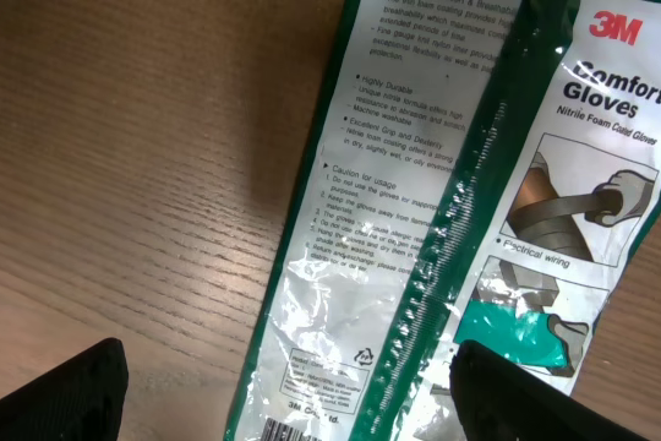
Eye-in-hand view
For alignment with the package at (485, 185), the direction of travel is right.
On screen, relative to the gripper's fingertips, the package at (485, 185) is higher.
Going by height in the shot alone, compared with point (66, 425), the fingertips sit higher.
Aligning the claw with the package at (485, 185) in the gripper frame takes 7.3 cm to the right and 2.1 cm up.
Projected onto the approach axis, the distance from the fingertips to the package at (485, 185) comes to 6.4 cm.
